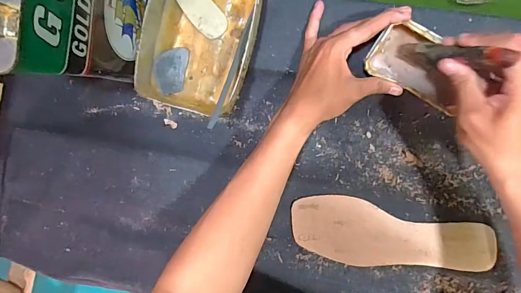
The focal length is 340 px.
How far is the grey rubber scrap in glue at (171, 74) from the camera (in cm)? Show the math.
Opposite edges: (171, 48), (171, 94)
Real size across the view ≈ 6.0 cm
Size in pixels = 94 - 48 = 46 px
Depth = focal length · real size / size in pixels = 340 · 6.0 / 46 = 44.3 cm
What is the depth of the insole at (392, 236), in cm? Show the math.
Opposite edges: (291, 218), (496, 261)
Real size across the view ≈ 27.0 cm
Size in pixels = √((496 - 291)² + (261 - 218)²) = 209 px
Depth = focal length · real size / size in pixels = 340 · 27.0 / 209 = 43.9 cm
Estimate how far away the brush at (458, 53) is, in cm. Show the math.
Opposite edges: (397, 51), (518, 59)
Real size across the view ≈ 11.6 cm
Size in pixels = √((518 - 397)² + (59 - 51)²) = 121 px
Depth = focal length · real size / size in pixels = 340 · 11.6 / 121 = 32.6 cm
